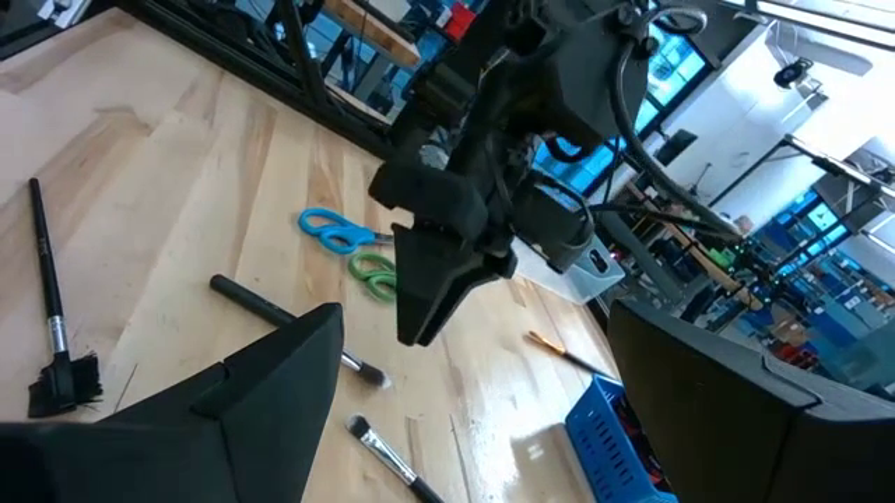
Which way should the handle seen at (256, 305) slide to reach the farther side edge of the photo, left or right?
right
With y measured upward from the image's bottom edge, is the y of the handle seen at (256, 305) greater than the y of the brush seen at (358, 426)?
yes
